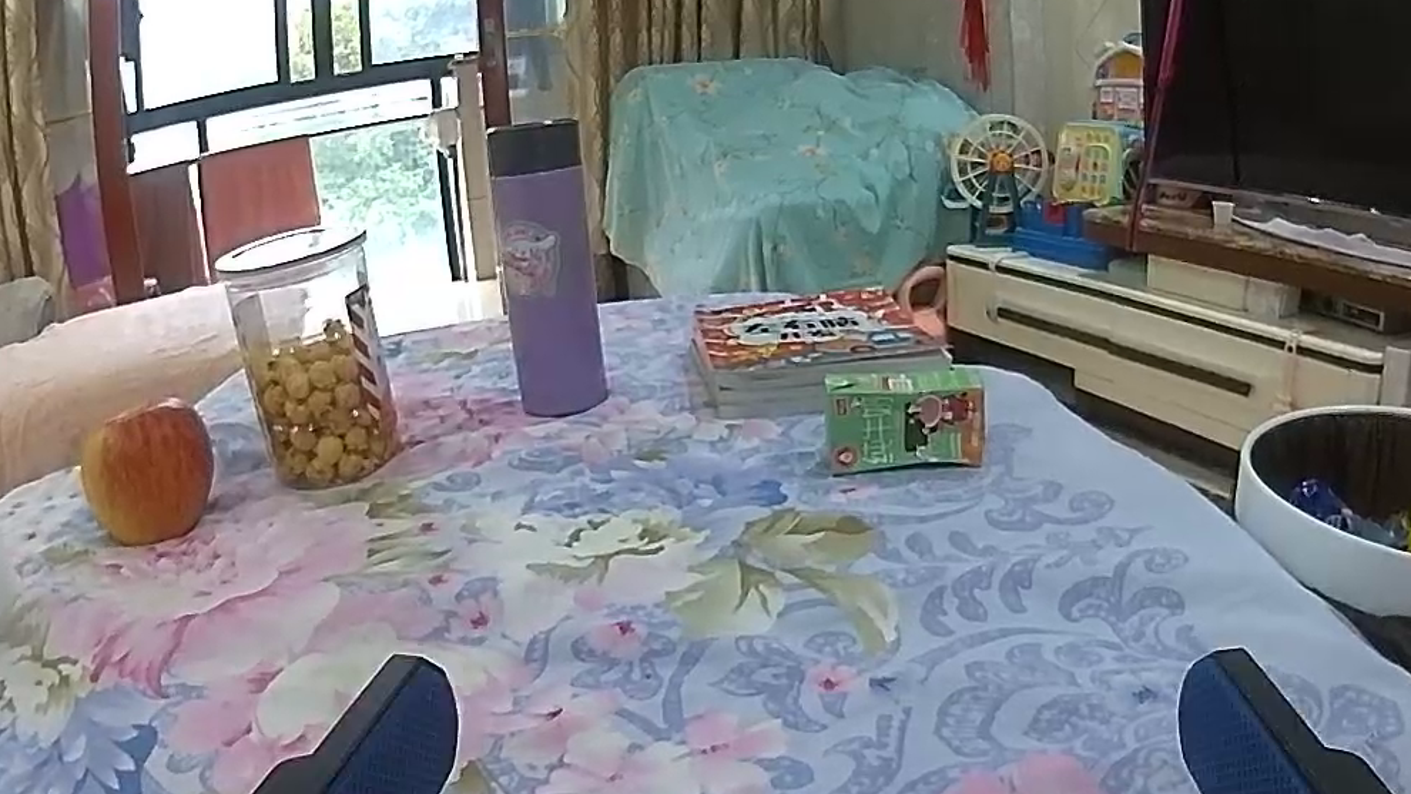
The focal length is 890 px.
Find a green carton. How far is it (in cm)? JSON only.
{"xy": [902, 419], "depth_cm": 45.8}
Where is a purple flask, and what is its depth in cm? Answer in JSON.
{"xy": [546, 270], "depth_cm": 52.2}
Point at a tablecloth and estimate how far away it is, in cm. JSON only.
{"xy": [664, 659], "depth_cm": 32.2}
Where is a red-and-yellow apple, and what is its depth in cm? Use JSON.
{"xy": [147, 469], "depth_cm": 39.6}
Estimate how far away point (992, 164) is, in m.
1.889
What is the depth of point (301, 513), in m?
0.446
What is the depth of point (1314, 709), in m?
0.258
